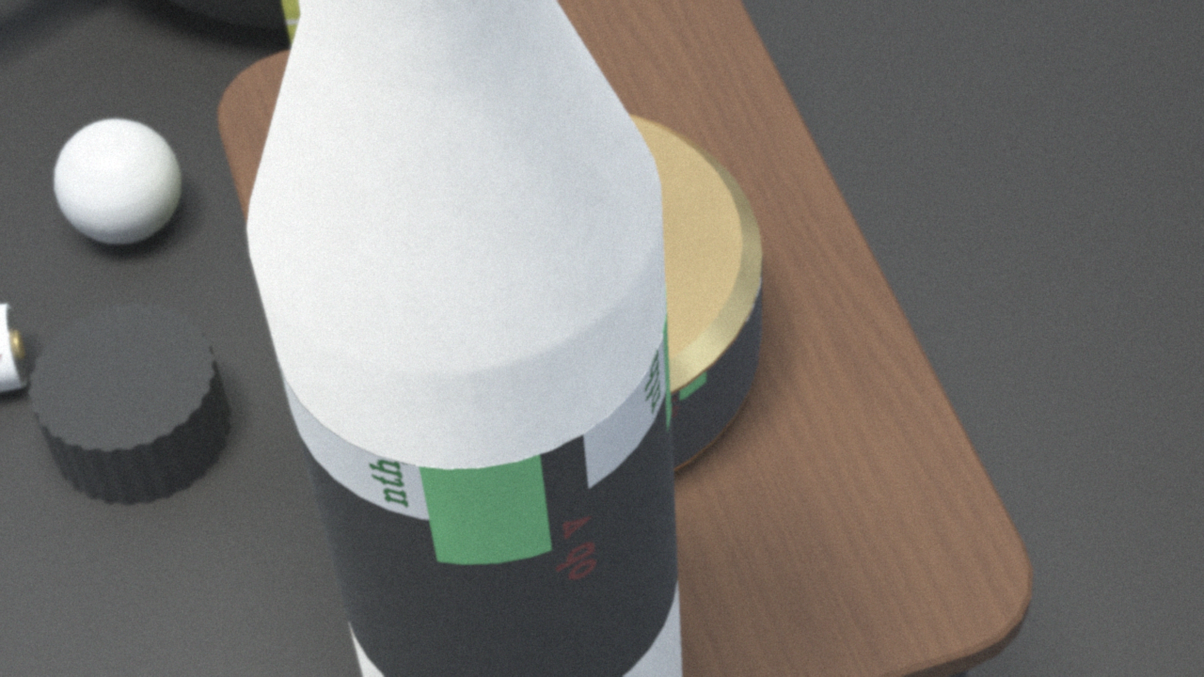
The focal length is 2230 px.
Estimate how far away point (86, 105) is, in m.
0.77
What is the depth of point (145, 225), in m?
0.71
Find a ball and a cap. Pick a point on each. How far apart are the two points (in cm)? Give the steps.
Ball: at (118, 181), depth ≈ 69.7 cm
Cap: at (131, 403), depth ≈ 65.1 cm
Offset in the image plane ≈ 6.9 cm
Depth offset = 69.7 - 65.1 = 4.6 cm
Total distance = sqrt(offset in the image plane^2 + depth offset^2) = sqrt(6.9^2 + 4.6^2) = 8.3 cm
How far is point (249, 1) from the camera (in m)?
0.76
